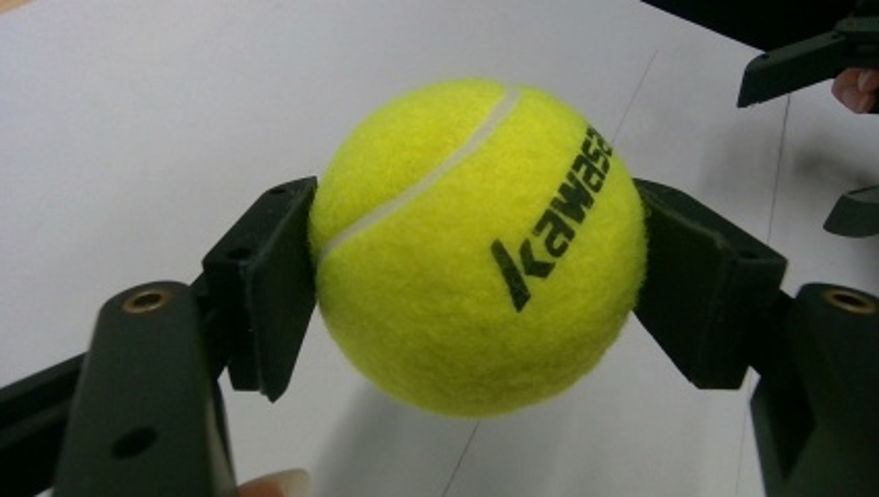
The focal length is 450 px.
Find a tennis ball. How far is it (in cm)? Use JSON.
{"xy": [477, 228], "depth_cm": 7.4}
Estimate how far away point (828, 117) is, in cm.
30.5
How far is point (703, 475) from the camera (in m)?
0.161
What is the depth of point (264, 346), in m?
0.079
